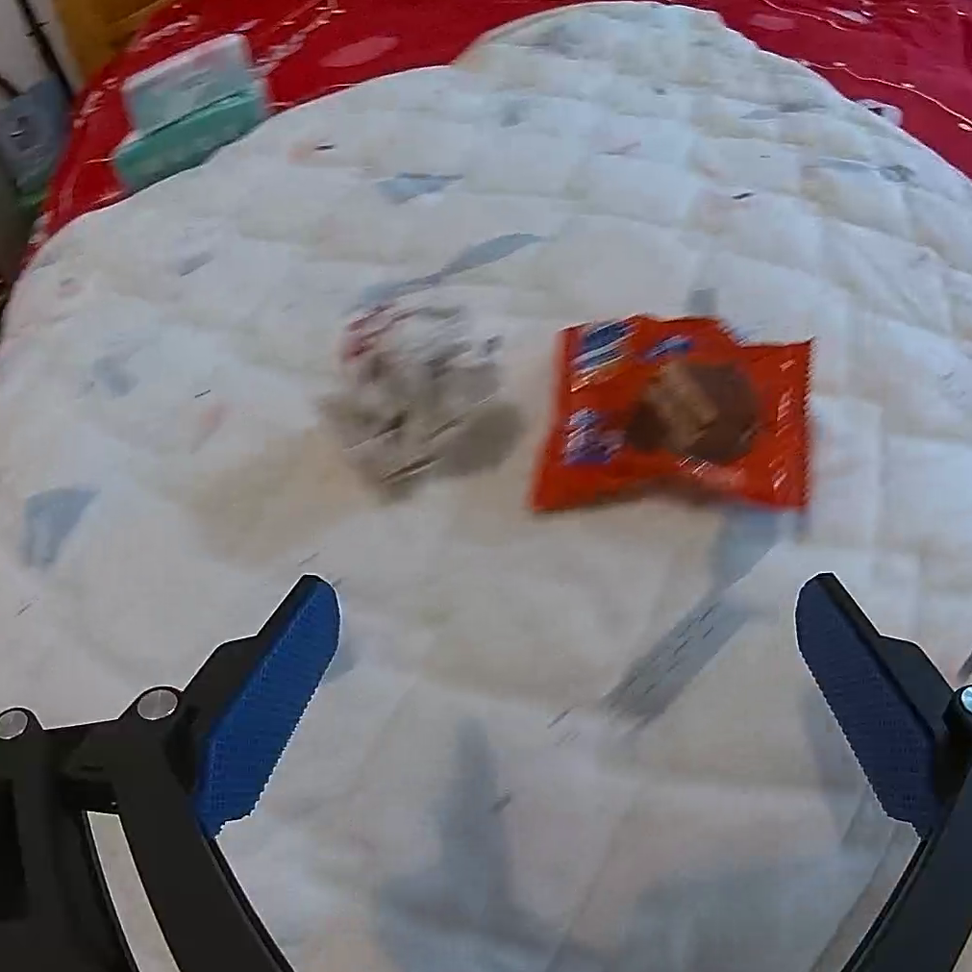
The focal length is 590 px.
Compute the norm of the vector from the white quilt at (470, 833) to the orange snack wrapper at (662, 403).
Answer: 15 cm
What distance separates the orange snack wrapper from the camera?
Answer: 20 cm
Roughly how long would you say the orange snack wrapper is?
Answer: 9 cm
